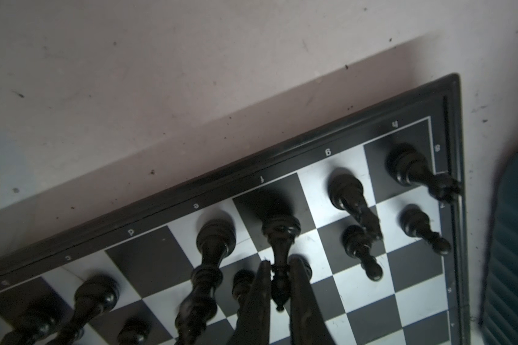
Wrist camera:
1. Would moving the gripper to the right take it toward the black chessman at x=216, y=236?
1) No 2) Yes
1
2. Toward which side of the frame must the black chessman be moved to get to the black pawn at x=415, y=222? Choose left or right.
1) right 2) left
1
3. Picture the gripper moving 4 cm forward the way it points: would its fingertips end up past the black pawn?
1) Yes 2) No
1
